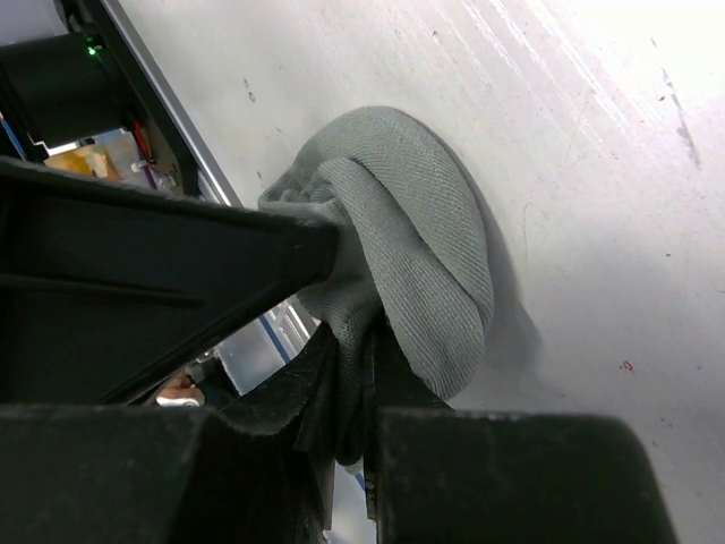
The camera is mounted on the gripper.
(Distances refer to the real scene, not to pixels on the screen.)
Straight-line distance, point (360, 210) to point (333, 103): 36 millimetres.
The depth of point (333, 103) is 122 millimetres.
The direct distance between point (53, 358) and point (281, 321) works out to 179 millimetres.
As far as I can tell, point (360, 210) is 106 millimetres from the camera.
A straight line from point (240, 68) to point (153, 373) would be 114 millimetres long.
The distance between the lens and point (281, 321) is 278 millimetres.
